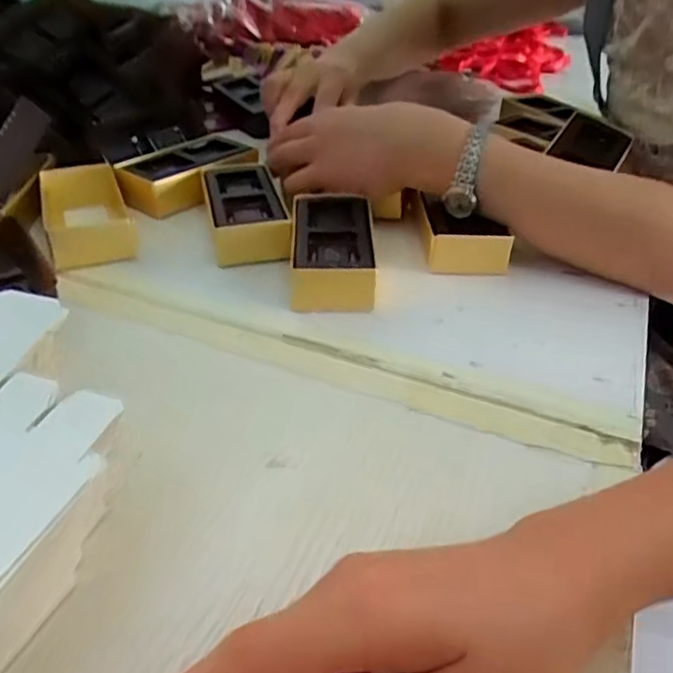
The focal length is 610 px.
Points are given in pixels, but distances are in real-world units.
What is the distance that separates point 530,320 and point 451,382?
0.083 meters

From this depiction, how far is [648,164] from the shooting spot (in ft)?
1.826

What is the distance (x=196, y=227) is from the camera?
19.27 inches

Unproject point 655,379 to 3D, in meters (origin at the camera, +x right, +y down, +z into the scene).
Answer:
(0.355, 0.048, 0.679)

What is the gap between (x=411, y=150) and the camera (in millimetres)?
435

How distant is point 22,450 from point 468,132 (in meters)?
0.344

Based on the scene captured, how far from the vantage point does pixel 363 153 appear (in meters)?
0.455

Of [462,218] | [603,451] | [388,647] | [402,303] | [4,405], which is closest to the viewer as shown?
[388,647]

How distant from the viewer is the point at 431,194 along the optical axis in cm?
45.4

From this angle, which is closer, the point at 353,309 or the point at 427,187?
the point at 353,309

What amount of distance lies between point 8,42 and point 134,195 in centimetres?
25.5

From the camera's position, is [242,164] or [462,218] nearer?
[462,218]

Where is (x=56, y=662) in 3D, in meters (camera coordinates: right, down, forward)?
(-0.098, 0.115, 0.214)

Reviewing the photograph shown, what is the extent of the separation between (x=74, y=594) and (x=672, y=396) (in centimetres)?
63.3

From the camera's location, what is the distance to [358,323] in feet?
1.251

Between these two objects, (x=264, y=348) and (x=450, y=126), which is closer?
(x=264, y=348)

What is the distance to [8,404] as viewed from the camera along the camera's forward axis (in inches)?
10.55

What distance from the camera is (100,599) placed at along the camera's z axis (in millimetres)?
239

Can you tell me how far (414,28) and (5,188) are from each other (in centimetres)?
59.4

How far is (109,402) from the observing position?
0.271 meters

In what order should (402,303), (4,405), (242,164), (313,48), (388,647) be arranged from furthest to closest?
(313,48)
(242,164)
(402,303)
(4,405)
(388,647)

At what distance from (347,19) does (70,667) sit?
0.880 metres

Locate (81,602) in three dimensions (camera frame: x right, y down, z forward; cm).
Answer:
(-9.9, 10.3, 23.6)
